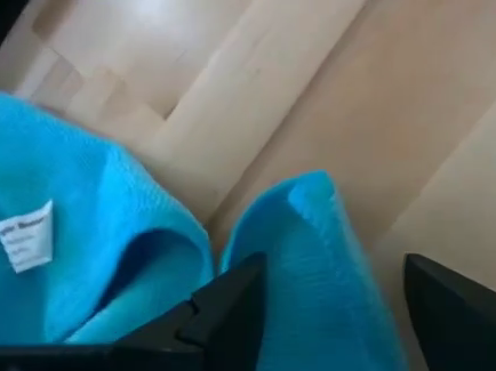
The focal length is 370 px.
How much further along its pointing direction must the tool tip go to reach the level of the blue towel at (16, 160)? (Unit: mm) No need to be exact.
41
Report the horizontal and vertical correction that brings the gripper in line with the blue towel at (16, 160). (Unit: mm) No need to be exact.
left 120 and up 23
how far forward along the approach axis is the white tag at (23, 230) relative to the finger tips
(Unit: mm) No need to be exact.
29
